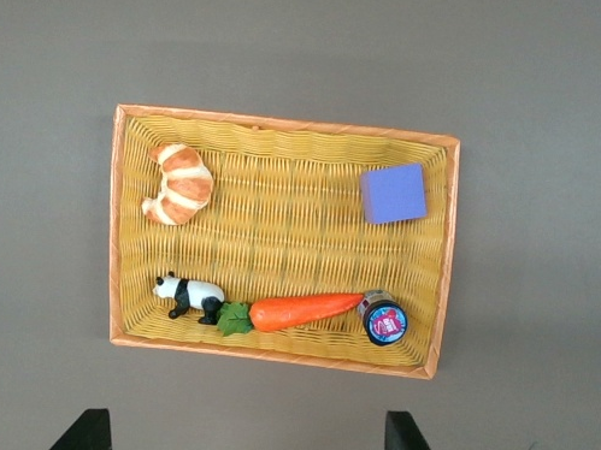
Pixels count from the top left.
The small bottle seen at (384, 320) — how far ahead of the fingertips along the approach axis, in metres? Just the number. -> 0.351
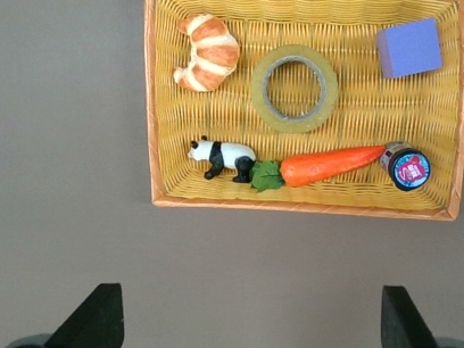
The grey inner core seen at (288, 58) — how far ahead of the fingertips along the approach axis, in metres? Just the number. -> 0.405
